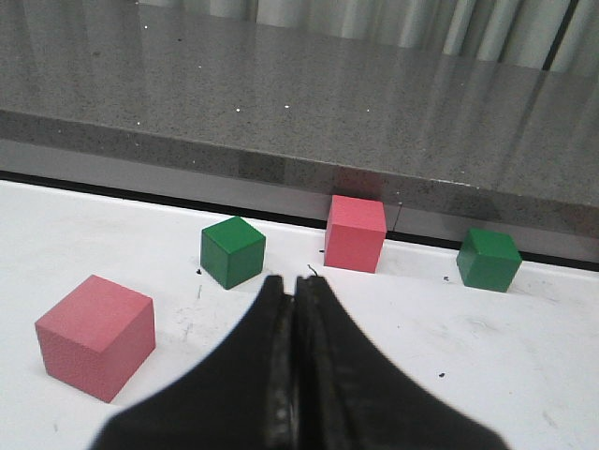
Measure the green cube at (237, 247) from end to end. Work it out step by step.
Physical size ≈ 7.3 cm
Edges: (202, 265), (263, 235)
Size in the image = √((263 − 202)² + (265 − 235)²) = 68 px
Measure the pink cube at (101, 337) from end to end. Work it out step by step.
Physical size ≈ 7.9 cm
Edges: (59, 302), (137, 367)
Size in the image = √((137 − 59)² + (367 − 302)²) = 102 px
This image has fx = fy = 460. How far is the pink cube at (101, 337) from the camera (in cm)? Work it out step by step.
Distance from the camera = focal length × physical size / size in the image = 460 × 7.9 / 102 = 35.6 cm
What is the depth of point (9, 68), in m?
0.625
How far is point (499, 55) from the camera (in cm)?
106.8
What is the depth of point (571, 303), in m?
0.523
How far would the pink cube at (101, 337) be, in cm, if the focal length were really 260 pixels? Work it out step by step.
Distance from the camera = focal length × physical size / size in the image = 260 × 7.9 / 102 = 20.1 cm
